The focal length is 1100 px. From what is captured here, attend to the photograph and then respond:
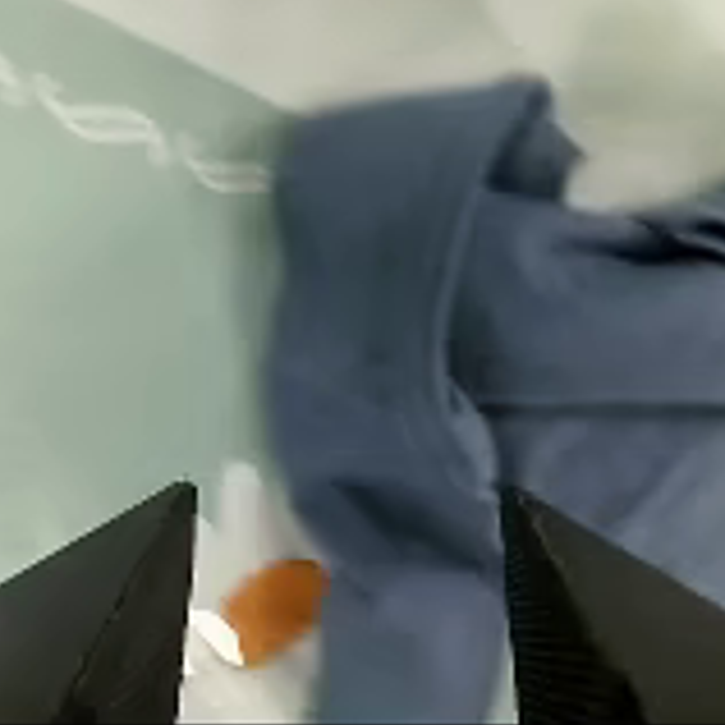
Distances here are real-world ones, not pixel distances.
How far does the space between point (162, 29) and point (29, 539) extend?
120 mm

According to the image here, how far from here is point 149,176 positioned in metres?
0.239

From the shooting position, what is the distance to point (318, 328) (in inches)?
10.94

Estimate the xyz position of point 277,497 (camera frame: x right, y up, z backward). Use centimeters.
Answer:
(-2.3, -3.7, -30.4)

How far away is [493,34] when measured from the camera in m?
0.281

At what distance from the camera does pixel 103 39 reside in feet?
0.721

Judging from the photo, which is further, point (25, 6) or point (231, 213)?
point (231, 213)

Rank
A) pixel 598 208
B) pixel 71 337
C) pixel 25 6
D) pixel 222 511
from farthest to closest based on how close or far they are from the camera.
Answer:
1. pixel 598 208
2. pixel 222 511
3. pixel 71 337
4. pixel 25 6

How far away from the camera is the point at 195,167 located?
9.64 inches

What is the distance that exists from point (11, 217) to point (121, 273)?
29 millimetres

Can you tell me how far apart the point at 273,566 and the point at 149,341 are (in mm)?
89

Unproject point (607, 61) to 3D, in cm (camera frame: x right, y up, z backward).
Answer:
(7.0, 8.5, -31.2)

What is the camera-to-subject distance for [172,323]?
259 millimetres

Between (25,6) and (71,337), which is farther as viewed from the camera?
(71,337)

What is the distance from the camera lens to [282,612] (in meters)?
0.324

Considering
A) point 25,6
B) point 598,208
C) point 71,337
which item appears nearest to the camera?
point 25,6

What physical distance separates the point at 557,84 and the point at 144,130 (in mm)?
125

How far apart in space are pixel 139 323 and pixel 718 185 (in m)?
0.217

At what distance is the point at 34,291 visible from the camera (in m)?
0.233

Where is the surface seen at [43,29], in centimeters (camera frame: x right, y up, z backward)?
(-6.1, 6.4, -21.2)

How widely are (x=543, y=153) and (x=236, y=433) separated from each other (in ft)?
0.378

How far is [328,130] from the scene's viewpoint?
0.858ft

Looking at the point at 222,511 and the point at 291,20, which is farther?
the point at 222,511
